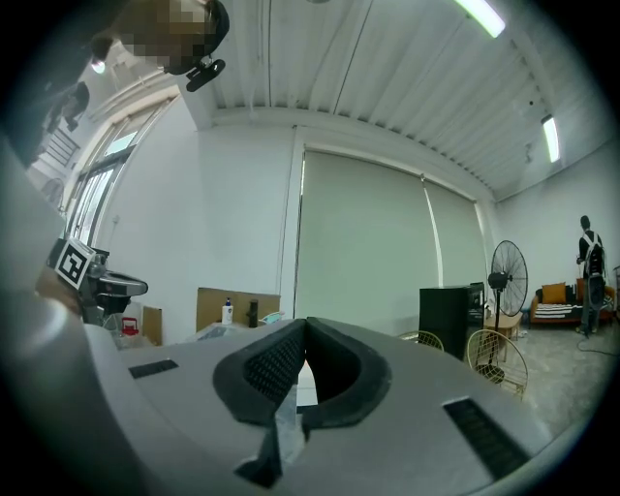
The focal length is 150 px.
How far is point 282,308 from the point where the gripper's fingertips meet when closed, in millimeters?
949

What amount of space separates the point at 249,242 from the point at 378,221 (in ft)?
4.180

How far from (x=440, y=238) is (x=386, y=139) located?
1.455 metres

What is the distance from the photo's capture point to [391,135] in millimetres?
1446

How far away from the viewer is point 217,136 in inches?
48.32

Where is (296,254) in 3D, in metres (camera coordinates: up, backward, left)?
(-0.075, -1.124, 0.085)

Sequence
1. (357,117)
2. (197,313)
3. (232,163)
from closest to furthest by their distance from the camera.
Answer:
(197,313), (232,163), (357,117)

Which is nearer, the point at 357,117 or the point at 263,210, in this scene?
the point at 263,210

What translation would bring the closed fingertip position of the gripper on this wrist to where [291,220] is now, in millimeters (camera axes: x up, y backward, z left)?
(239, -997, 121)

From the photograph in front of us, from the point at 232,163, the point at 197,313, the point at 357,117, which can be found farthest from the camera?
the point at 357,117

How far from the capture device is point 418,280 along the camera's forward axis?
4.528 feet

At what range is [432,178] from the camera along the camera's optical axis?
1701mm

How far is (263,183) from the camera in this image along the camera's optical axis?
1.173 metres

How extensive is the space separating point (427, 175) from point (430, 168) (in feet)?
0.402

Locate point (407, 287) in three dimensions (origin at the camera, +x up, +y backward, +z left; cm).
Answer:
(-45.2, -134.4, -105.5)

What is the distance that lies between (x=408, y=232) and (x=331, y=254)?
98.1 centimetres

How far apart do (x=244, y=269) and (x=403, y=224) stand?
1688 millimetres

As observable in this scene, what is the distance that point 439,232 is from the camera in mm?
1576

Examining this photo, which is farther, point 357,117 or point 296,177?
point 357,117

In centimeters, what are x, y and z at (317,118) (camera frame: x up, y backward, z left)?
(139.7, -132.3, -10.4)

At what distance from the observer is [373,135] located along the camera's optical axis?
140.2cm

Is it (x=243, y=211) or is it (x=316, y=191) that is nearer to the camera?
(x=243, y=211)

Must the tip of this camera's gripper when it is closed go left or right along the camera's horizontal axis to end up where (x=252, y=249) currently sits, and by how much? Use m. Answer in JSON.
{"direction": "left", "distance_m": 0.405}

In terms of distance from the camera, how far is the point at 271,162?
1232 mm

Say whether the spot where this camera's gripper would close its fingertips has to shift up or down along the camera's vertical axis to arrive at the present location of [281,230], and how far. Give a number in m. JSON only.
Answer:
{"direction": "up", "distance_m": 0.166}

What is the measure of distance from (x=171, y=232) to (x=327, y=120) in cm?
191.0

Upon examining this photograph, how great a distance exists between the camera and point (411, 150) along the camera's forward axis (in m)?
1.480
